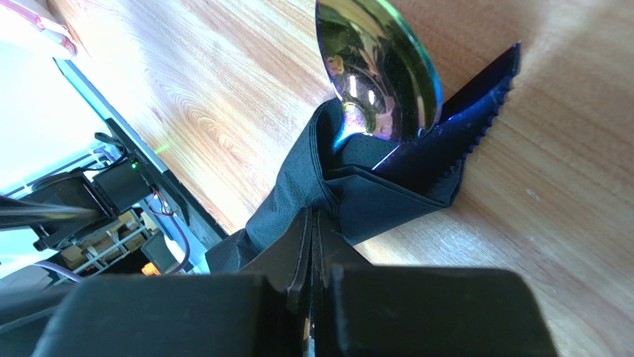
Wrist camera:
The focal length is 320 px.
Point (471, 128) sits 8 centimeters from the camera.
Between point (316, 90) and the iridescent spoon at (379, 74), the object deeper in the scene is point (316, 90).
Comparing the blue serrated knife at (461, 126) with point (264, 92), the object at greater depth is point (264, 92).
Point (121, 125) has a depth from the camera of 44 centimeters.
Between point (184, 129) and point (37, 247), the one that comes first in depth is point (184, 129).
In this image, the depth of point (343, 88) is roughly 9 centimeters.
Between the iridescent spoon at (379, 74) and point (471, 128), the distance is 3 centimeters.
